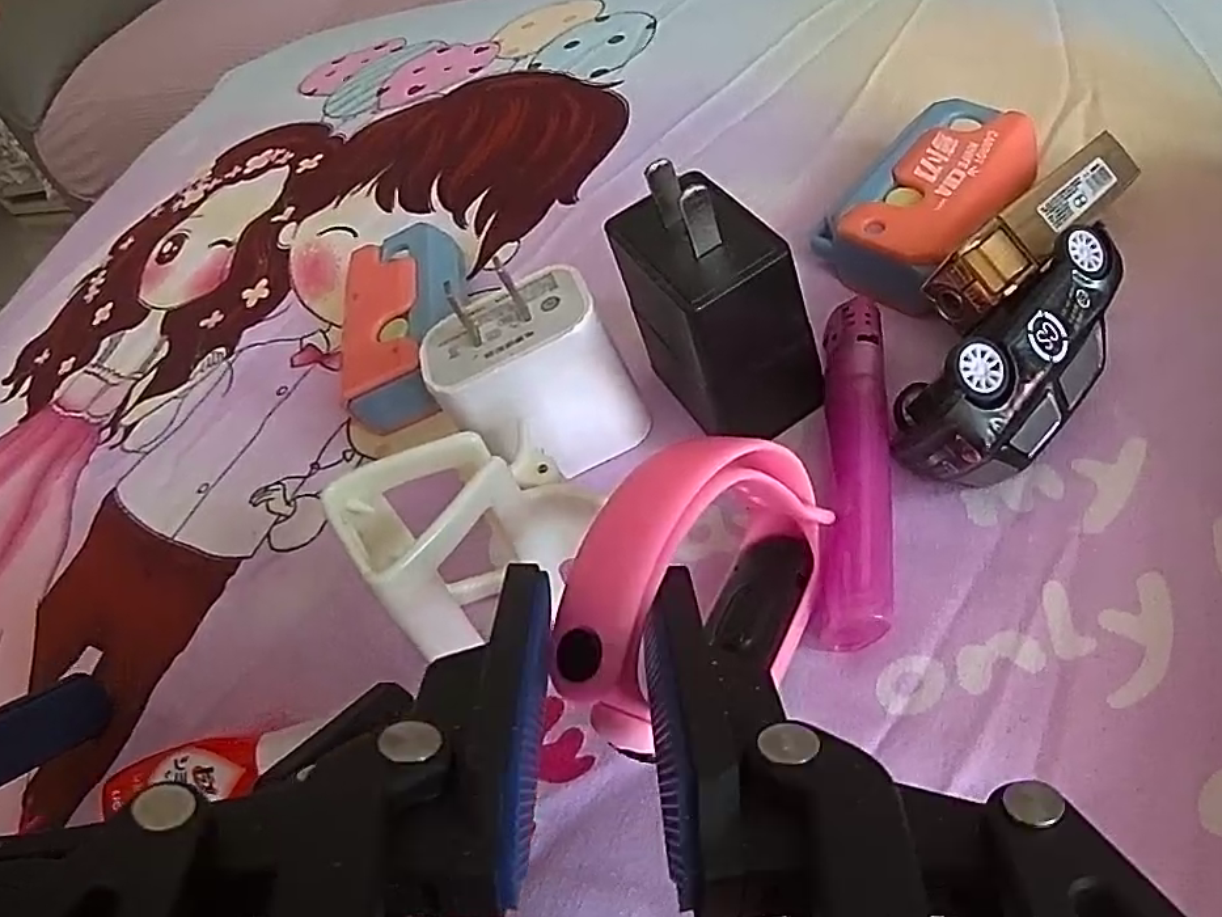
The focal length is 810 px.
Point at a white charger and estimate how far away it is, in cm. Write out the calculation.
Pixel: (524, 366)
Opposite edges: (451, 417), (609, 340)
Size in the image = √((609 − 451)² + (417 − 340)²) = 176 px
True size ≈ 3.9 cm
Distance from the camera = focal length × true size / size in the image = 810 × 3.9 / 176 = 17.9 cm
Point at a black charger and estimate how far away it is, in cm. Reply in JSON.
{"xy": [706, 271], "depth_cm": 15.8}
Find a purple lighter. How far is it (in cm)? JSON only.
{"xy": [851, 608], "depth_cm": 14.3}
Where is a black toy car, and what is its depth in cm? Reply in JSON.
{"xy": [1005, 389], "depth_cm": 14.0}
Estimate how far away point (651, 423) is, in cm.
20.0
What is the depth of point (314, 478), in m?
0.227
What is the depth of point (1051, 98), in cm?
22.0
